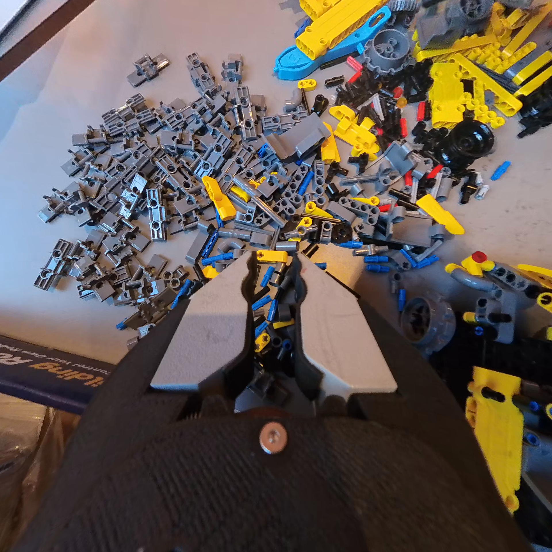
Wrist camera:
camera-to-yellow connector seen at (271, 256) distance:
17.0 centimetres
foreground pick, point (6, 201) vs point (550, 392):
Point (550, 392)
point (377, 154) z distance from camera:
19.1 centimetres
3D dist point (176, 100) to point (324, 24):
13.8 centimetres
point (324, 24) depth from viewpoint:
19.1 centimetres
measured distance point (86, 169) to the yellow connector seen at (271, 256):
16.1 centimetres
